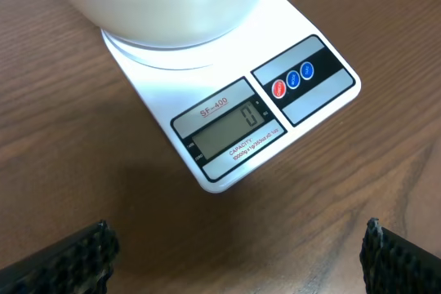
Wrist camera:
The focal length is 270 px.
> Does the end effector need a leftward or rightward shift to align with the bowl near column 170, row 24?
A. right B. left
B.
> Work out how far the scale near column 232, row 122 is from the camera's viewpoint.
A. 7.6 inches B. 13.2 inches
A.
> How far must you still advance to be level with the bowl near column 170, row 24?
A. 3.8 inches B. 2.5 inches C. 5.6 inches
A.
> Measure how far the scale near column 232, row 122 sits above or below the gripper's centerline in the wrist view.
0.1 inches up
> Based on the hand-eye camera, up or down to aim at the bowl near column 170, row 24?
A. up B. down
A.
